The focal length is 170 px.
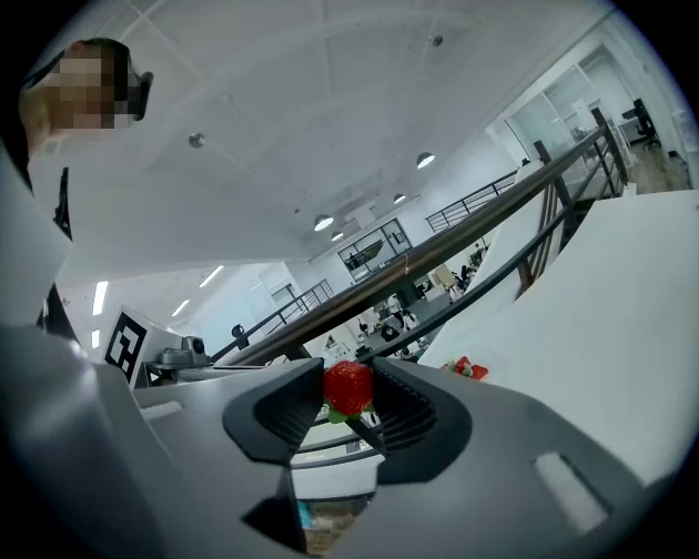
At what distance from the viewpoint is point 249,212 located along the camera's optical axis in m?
2.864

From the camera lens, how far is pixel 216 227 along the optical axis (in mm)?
2308

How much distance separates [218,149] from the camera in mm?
1497

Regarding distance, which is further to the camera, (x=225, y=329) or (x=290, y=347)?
(x=225, y=329)

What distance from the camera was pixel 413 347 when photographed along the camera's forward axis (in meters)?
4.217

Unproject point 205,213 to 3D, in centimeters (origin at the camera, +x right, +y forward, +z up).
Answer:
(-220.3, 199.7, 100.3)

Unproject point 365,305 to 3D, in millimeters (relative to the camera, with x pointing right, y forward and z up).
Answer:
(46, 472, -75)

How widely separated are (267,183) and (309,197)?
1.358 m

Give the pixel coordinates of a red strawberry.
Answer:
[348,386]

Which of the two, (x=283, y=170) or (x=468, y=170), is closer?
(x=283, y=170)

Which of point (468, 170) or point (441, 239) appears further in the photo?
point (468, 170)

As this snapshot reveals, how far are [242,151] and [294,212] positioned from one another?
2215 millimetres

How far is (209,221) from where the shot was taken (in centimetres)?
211.0

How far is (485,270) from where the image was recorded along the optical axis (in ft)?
6.456

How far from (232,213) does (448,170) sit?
6640 millimetres

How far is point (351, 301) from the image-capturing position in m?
0.466

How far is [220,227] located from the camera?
7.817 feet

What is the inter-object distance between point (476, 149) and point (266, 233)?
616.6 cm
